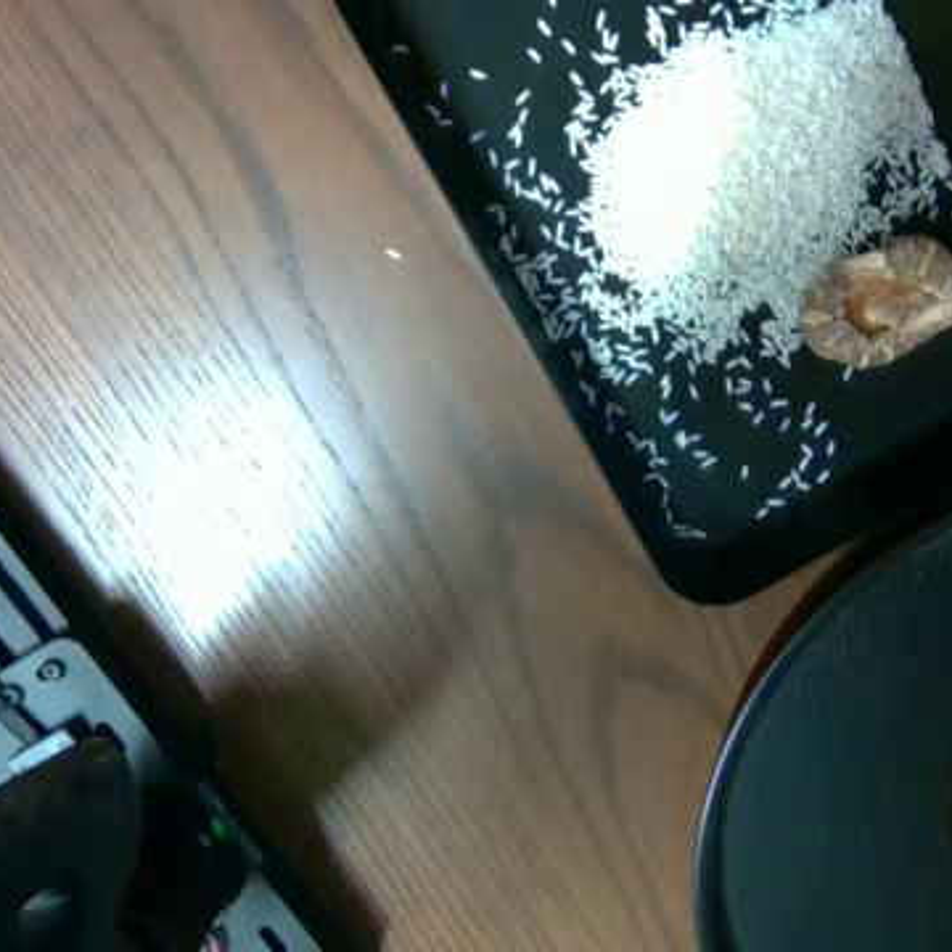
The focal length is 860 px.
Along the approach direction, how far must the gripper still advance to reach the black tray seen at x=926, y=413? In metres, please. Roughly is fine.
It's 0.25 metres.

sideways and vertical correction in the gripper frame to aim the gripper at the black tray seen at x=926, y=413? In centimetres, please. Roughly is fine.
Go 16 centimetres right and 6 centimetres down.

